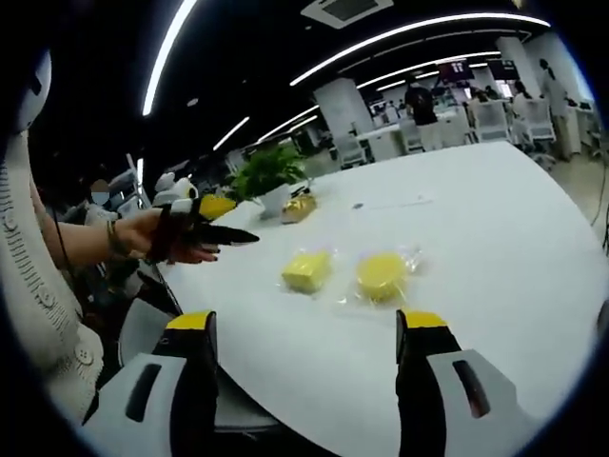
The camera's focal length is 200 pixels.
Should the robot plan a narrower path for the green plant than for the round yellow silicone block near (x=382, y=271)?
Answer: no
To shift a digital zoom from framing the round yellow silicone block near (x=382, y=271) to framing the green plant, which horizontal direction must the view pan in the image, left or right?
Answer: left
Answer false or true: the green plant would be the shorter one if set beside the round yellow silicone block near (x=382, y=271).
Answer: false
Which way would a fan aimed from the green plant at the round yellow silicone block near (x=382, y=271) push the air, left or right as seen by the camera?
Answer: right
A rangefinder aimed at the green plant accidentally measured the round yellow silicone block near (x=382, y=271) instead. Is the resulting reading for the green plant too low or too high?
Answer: too low
